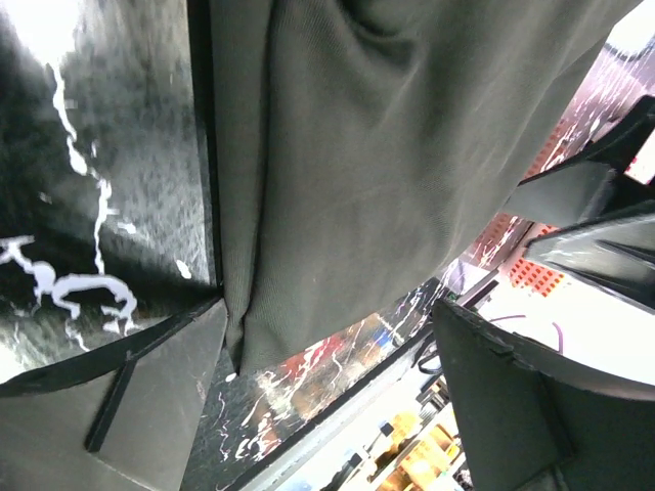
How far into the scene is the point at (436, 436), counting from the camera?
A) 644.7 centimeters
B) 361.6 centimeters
B
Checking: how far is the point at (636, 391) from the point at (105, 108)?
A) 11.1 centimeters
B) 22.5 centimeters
A
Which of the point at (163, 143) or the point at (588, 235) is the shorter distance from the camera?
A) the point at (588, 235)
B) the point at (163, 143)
B
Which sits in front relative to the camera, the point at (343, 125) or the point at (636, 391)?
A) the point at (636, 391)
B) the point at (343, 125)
A
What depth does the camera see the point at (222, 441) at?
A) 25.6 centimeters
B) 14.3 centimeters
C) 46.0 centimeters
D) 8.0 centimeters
A
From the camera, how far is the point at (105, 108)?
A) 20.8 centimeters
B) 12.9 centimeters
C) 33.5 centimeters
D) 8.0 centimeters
D
